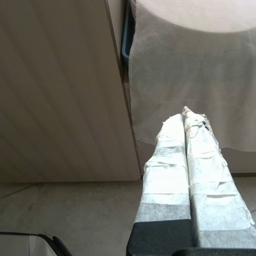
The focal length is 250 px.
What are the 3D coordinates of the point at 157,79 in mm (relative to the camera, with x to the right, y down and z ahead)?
(44, -73, 377)

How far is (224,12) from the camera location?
34.5 centimetres

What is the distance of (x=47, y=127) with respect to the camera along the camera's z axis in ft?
1.588

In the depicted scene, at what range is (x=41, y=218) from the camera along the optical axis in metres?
0.709

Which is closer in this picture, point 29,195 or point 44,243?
point 44,243

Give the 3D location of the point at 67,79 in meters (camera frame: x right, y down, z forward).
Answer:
(-0.084, -0.068, 0.375)

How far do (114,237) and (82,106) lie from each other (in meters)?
0.391

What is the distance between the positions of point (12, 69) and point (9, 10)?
0.093 meters

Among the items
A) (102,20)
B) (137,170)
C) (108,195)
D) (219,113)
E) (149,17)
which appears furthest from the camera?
(108,195)

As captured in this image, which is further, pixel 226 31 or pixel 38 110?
pixel 38 110

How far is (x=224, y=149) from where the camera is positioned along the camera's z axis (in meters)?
0.538

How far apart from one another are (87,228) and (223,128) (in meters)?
0.443

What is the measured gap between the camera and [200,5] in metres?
0.357

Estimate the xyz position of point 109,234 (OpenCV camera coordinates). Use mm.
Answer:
(-48, 276, 656)

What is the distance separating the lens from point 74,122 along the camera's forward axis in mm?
466

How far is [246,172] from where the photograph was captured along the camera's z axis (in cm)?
64.4

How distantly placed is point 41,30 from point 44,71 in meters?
0.068

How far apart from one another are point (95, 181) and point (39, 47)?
0.486 meters

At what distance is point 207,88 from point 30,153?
40.4 centimetres

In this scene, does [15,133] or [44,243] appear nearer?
[44,243]

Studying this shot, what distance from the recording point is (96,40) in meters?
0.312

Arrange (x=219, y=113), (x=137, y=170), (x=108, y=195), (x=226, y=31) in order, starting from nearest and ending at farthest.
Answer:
(x=226, y=31) < (x=219, y=113) < (x=137, y=170) < (x=108, y=195)

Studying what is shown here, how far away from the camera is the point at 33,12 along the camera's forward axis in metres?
0.290
